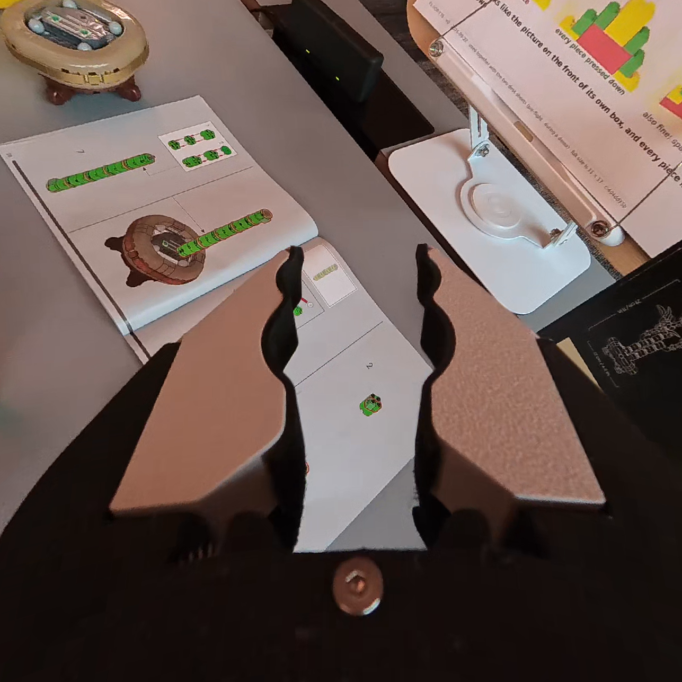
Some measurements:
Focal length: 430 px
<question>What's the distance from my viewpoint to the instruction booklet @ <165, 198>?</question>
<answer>Approx. 354 millimeters</answer>
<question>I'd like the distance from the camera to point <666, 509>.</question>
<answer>Approx. 62 millimeters</answer>
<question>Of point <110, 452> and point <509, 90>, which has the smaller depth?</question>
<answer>Point <110, 452></answer>
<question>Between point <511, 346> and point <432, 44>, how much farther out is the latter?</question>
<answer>Approx. 219 millimeters</answer>
